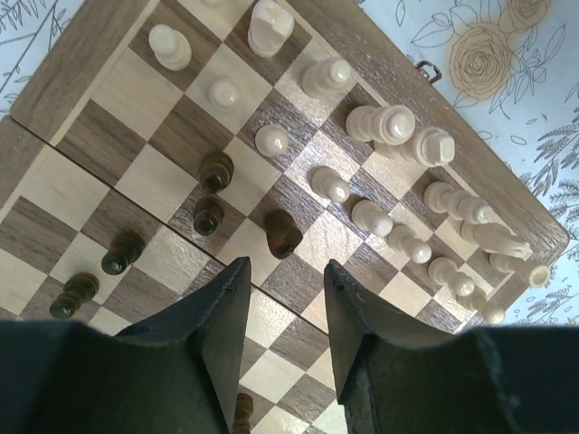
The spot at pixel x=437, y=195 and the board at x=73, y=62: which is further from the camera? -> spot at pixel x=437, y=195
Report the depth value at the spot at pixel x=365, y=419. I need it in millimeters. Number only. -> 75
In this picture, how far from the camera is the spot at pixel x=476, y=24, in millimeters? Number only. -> 201
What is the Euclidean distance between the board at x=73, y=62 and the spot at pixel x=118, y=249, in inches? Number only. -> 3.4
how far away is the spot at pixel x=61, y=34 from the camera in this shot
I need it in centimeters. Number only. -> 15.3
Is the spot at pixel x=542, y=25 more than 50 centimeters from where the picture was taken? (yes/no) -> No.
